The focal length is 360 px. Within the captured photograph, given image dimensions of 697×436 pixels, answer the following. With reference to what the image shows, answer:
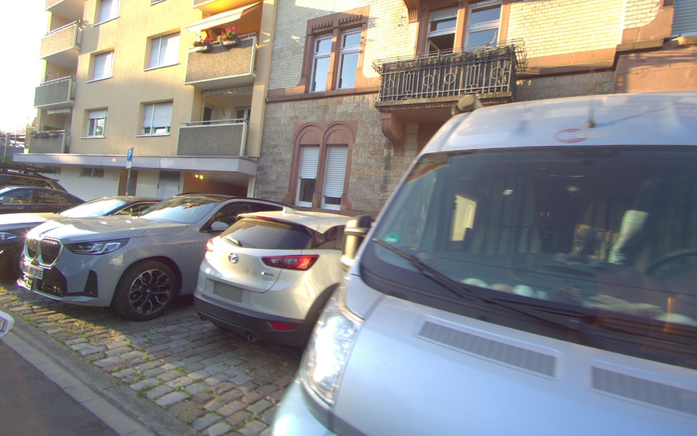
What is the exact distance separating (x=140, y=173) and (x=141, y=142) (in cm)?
126

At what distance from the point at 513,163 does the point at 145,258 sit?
4234 mm

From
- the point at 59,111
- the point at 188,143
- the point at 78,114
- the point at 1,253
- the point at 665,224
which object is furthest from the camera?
the point at 59,111

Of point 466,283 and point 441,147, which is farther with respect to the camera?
point 466,283

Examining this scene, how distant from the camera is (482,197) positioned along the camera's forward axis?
3.91m

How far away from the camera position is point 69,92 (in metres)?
18.6

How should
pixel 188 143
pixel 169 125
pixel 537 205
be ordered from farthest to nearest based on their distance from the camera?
pixel 169 125 → pixel 188 143 → pixel 537 205

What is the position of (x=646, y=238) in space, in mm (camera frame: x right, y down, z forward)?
(1741, 59, 2104)

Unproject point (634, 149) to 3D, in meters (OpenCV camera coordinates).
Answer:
(1.29, -0.34, 1.63)

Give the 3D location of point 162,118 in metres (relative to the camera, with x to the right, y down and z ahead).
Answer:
(-7.85, -4.40, 14.97)

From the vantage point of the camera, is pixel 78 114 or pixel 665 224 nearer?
pixel 665 224

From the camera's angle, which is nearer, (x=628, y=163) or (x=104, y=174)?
(x=628, y=163)

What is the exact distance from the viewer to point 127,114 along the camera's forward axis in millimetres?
16013

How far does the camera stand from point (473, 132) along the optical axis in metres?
2.15

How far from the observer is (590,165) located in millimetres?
1561

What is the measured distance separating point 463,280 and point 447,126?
5.28 ft

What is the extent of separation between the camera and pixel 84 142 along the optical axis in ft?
59.2

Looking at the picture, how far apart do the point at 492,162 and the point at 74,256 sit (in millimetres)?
4411

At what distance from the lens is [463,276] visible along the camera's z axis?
3437mm

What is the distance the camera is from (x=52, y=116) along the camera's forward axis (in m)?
20.5

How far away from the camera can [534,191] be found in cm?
262

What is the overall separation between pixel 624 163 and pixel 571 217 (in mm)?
4453

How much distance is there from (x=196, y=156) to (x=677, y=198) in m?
13.2
